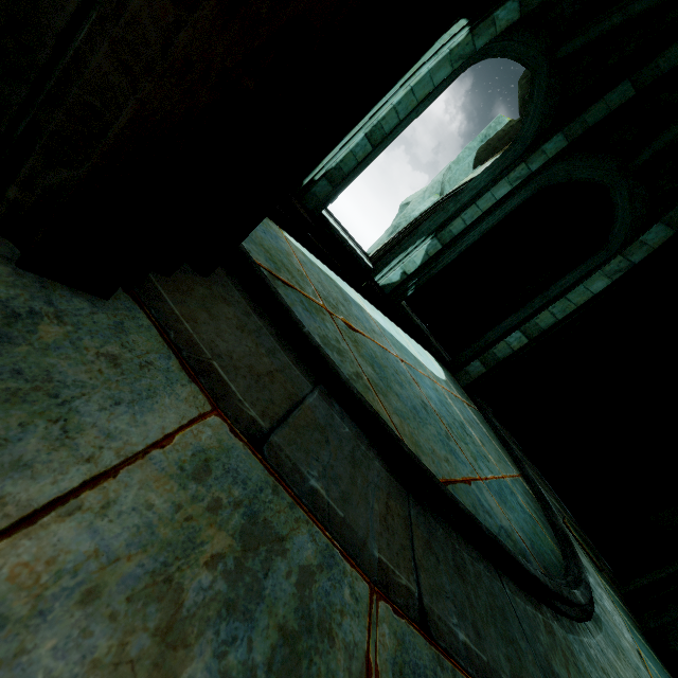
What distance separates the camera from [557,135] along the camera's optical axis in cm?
781

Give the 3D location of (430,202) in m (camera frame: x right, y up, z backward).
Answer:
(3.45, 5.13, -12.77)

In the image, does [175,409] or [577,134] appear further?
[577,134]

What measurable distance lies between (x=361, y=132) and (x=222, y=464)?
8.00 metres

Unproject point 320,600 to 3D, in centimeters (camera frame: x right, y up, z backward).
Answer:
(-4, -63, -82)

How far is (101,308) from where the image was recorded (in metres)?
0.88

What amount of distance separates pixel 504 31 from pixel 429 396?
791 centimetres

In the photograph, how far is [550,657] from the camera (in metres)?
1.67

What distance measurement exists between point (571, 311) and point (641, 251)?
1.79 m

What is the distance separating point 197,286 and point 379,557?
1.18m

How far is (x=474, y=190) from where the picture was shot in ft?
28.8

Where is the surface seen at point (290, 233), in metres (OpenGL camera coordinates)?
(-1.09, 2.37, -7.64)

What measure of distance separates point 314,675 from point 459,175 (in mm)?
13256

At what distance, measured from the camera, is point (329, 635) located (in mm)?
777

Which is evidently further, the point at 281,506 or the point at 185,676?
the point at 281,506

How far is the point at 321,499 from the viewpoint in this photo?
1.08 meters

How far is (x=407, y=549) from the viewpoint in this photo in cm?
129

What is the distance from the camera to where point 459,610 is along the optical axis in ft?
4.23

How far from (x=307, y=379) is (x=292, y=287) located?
1.23 m

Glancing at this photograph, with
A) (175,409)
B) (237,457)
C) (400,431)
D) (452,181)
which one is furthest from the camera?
(452,181)

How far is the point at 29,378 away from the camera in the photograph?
0.63 m

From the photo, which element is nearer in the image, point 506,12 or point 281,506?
point 281,506

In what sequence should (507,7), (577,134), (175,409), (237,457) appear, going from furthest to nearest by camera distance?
(577,134) > (507,7) > (237,457) > (175,409)
